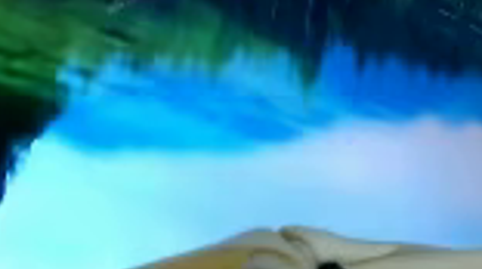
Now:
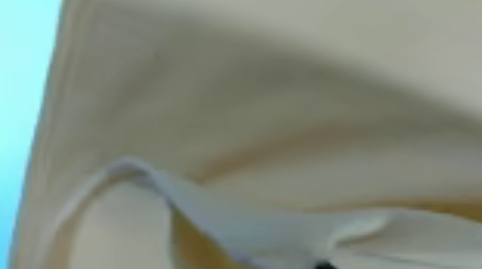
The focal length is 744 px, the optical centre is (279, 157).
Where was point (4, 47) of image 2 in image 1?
out of view
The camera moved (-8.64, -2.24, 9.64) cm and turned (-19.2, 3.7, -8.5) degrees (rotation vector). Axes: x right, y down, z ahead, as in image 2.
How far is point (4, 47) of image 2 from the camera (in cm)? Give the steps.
In image 1: out of view, so can't triangulate
Depth ≈ 23.2 cm
